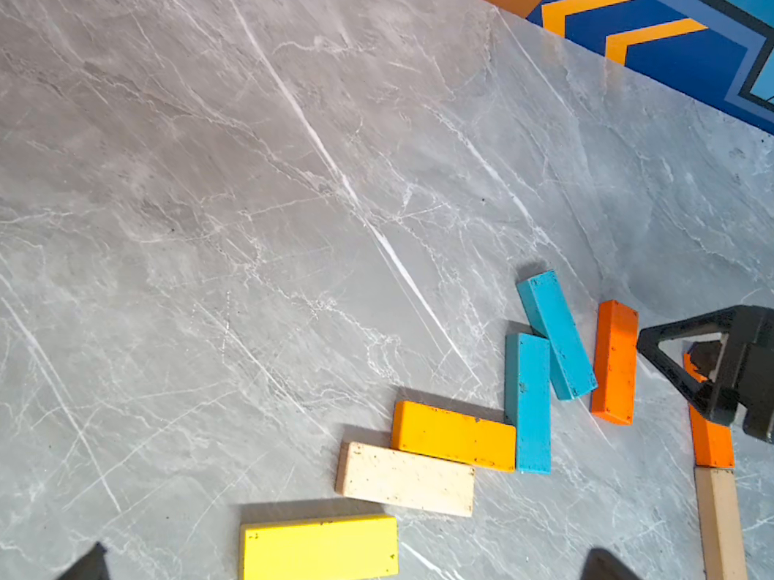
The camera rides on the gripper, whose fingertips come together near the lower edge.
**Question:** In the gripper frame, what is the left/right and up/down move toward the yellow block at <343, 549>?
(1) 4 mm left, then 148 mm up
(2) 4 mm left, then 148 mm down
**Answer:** 2

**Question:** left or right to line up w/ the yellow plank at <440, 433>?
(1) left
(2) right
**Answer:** 2

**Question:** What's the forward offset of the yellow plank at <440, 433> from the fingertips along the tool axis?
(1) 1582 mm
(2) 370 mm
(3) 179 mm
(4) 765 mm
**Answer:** 3

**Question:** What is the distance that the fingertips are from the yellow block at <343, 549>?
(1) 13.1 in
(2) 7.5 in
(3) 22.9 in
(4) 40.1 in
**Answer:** 2

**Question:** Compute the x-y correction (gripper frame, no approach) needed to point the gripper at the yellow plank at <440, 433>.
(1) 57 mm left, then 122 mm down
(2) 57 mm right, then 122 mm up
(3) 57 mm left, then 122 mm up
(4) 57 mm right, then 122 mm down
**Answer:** 4

